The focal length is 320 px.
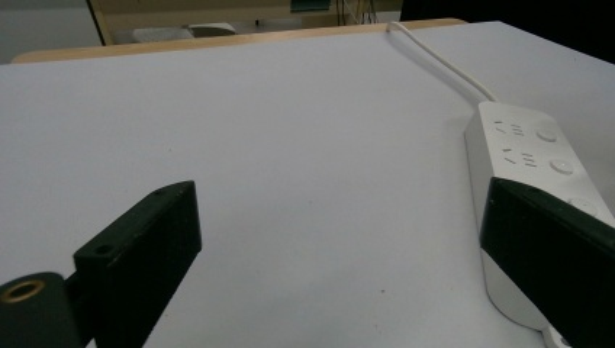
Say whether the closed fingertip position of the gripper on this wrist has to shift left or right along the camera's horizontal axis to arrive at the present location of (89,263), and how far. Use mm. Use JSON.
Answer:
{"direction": "left", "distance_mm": 49}

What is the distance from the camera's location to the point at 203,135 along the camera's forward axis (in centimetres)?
26.7

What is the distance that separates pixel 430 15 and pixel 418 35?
537mm

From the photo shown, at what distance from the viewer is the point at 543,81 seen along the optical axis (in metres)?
0.406

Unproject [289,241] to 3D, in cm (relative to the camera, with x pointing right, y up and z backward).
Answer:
(-1.1, -4.1, -19.3)

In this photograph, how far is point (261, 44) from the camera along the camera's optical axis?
0.430m

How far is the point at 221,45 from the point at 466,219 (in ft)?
1.273

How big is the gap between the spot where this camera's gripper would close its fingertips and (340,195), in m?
0.113

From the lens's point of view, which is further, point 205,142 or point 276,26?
point 276,26

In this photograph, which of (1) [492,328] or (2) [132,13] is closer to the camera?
(1) [492,328]

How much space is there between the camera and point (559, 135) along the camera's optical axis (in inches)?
9.93

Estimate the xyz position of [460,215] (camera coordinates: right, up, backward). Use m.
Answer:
(0.107, -0.029, -0.219)

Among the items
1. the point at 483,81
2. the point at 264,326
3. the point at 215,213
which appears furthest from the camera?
the point at 483,81

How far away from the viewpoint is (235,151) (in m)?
0.254

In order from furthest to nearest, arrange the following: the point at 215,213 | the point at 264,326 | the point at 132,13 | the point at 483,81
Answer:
the point at 132,13
the point at 483,81
the point at 215,213
the point at 264,326

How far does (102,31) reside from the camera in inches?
44.97

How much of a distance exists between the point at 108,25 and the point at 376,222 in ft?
4.404

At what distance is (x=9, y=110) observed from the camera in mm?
273

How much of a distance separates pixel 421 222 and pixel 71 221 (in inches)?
8.78

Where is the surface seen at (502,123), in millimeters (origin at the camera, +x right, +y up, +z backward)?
(161, 42, -258)

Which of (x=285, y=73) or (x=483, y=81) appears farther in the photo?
(x=483, y=81)

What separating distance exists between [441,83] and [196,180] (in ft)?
1.006

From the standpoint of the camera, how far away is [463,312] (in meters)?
0.167

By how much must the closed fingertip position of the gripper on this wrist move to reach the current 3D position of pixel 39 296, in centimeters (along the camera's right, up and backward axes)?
(-5.4, -1.3, 6.1)

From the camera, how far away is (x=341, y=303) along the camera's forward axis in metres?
0.166

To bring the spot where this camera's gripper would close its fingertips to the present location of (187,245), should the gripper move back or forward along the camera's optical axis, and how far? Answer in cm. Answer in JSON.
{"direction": "back", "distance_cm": 3.0}

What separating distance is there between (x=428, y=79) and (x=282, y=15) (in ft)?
4.133
